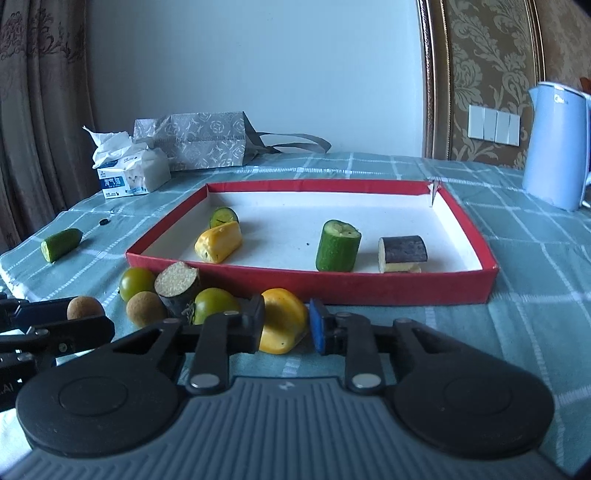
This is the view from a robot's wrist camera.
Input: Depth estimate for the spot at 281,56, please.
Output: around 68.4 cm
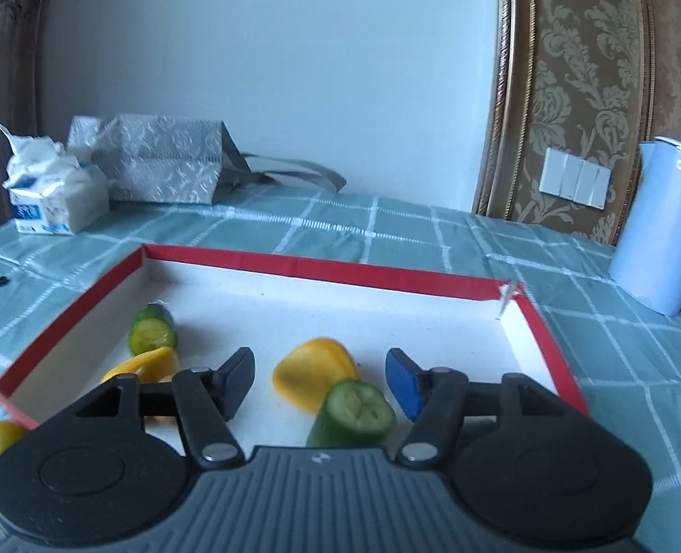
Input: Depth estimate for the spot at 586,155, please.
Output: around 52.6 cm
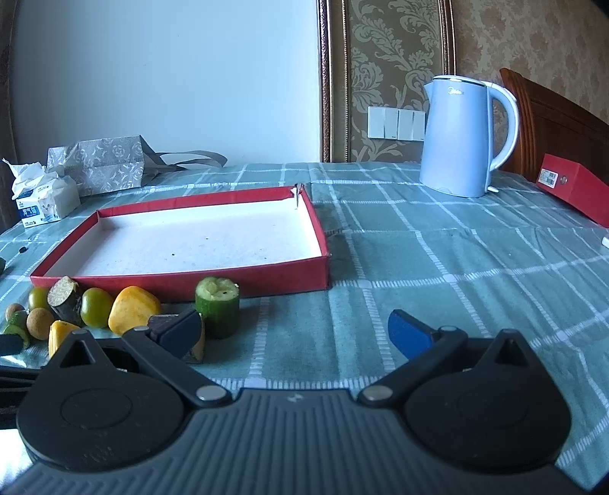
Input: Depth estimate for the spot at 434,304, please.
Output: around 22.2 cm
